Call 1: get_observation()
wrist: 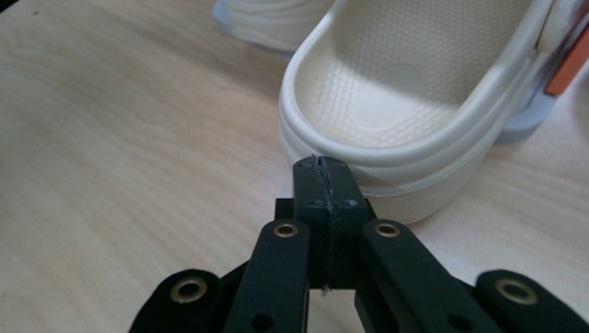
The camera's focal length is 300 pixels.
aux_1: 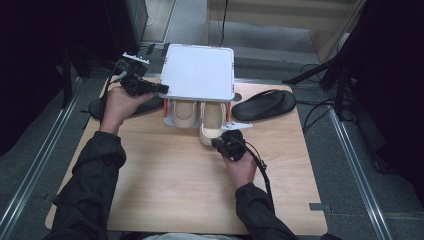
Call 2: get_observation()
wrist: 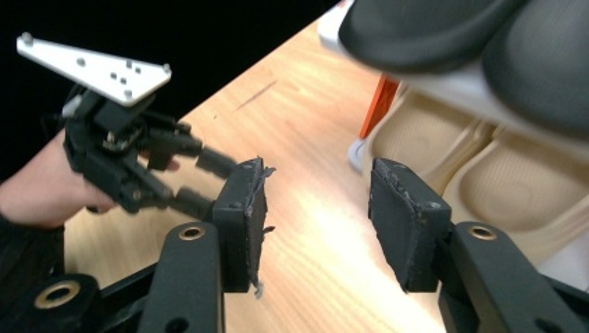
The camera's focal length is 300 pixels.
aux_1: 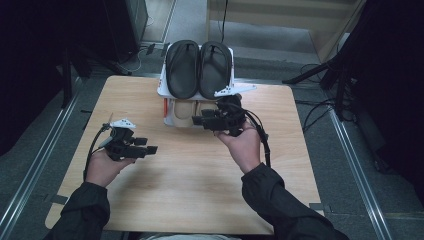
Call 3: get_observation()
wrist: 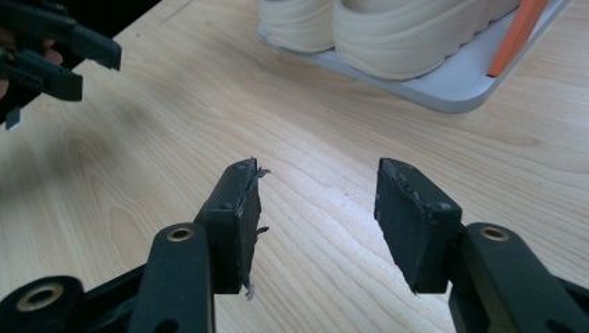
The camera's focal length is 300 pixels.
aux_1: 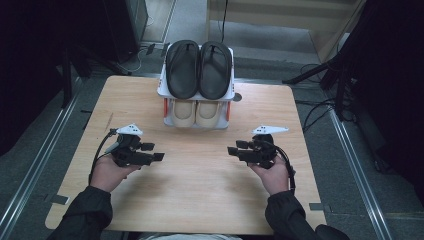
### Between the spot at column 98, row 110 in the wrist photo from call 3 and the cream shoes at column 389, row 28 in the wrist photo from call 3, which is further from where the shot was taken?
spot at column 98, row 110 in the wrist photo from call 3

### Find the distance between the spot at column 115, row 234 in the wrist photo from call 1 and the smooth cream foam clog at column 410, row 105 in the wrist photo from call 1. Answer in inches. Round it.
7

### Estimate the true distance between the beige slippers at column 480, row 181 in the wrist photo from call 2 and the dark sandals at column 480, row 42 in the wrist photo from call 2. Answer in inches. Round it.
5

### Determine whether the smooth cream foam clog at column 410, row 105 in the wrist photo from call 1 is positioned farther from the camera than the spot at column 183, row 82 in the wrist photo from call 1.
no

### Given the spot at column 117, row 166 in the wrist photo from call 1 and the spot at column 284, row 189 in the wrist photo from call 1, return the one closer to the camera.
spot at column 284, row 189 in the wrist photo from call 1

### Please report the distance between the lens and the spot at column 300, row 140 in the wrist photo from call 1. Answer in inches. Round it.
5

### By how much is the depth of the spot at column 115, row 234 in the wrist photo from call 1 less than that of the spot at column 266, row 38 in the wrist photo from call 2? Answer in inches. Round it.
45

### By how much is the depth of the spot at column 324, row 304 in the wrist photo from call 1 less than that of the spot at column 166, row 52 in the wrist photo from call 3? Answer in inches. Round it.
10

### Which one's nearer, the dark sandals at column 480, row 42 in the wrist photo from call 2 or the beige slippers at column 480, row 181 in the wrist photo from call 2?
dark sandals

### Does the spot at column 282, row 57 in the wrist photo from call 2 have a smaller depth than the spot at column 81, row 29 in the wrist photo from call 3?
no

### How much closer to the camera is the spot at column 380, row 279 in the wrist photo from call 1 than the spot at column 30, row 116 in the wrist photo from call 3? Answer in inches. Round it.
14

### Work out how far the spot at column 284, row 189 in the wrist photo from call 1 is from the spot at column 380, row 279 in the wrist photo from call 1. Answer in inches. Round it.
4

